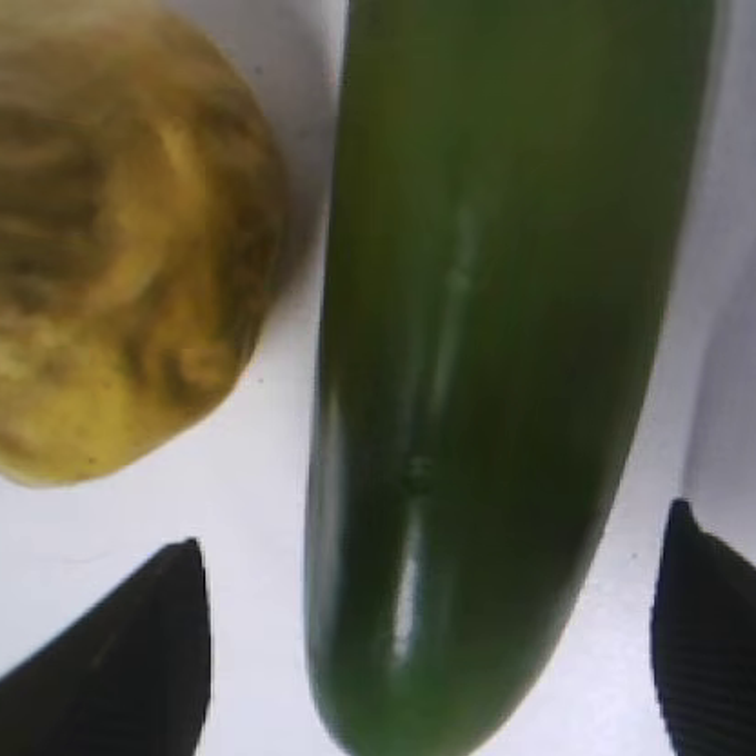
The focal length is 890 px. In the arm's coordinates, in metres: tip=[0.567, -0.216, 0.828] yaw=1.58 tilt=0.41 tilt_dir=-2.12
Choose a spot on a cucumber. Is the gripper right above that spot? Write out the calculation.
Cucumber: at (517, 137)
Where the gripper would land: (433, 590)
Offset right in the image ≈ 0.012 m
Offset up in the image ≈ 0.059 m
Image right, in the arm's axes = (cos(yaw), sin(yaw)) = (cos(1.58), sin(1.58)) = (-0.009, 1.000)
Image up, in the arm's axes = (-sin(yaw), cos(yaw)) = (-1.000, -0.009)
Move = offset right · image right + offset up · image up = 0.012 · (-0.009, 1.000) + 0.059 · (-1.000, -0.009) = (-0.059, 0.011) m
Target = tip + move = (0.567, -0.216) + (-0.059, 0.011) = (0.508, -0.205) m
Length of the move = √((-0.059)² + 0.011²) = 0.060 m
Lined up (within 0.02 m)? 0.060 ≥ 0.02, so no
